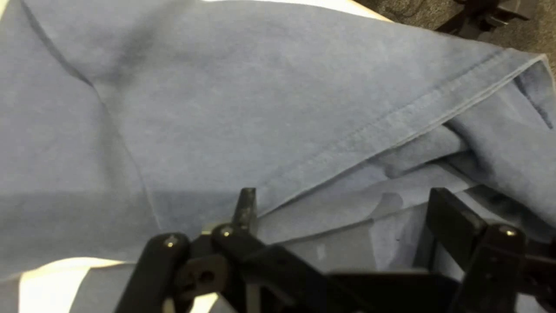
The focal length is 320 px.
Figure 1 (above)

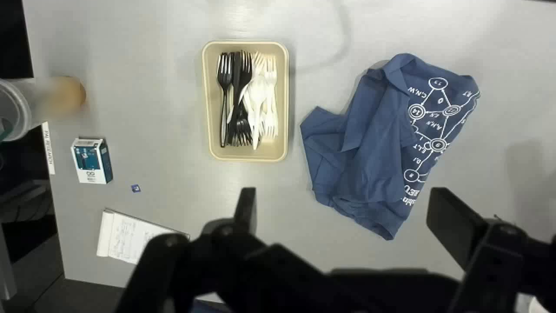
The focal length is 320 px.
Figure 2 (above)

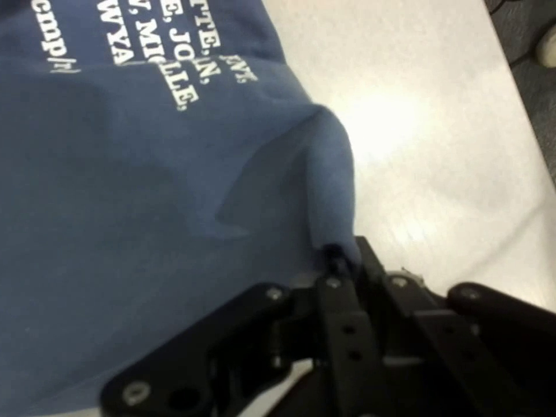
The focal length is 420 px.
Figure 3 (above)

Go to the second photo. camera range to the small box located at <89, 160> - 681 millimetres
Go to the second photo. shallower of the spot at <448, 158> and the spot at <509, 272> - the spot at <509, 272>
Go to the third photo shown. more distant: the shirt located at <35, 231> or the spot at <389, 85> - the spot at <389, 85>
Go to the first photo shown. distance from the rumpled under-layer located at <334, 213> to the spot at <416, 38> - 124 millimetres
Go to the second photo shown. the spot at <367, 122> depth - 600 millimetres
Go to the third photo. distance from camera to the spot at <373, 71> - 250 millimetres
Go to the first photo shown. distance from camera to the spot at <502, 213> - 211 millimetres
